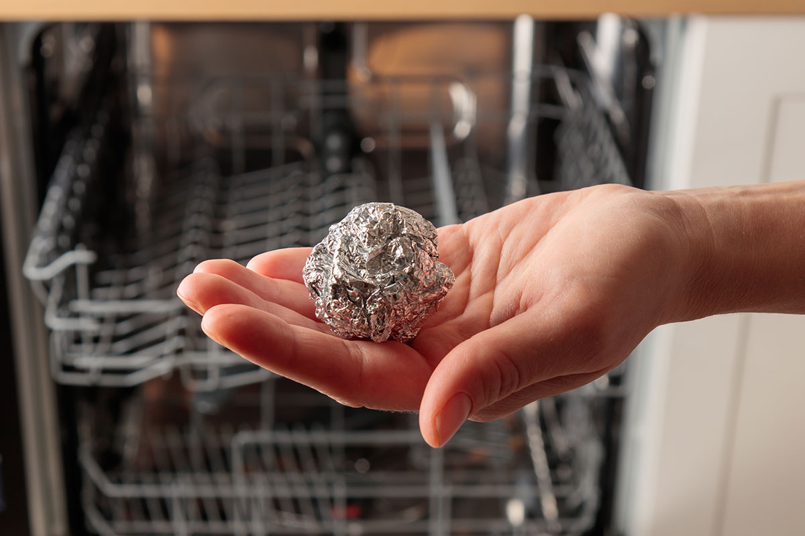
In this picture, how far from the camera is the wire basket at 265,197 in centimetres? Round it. about 112 centimetres
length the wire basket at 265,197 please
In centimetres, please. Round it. about 51 centimetres
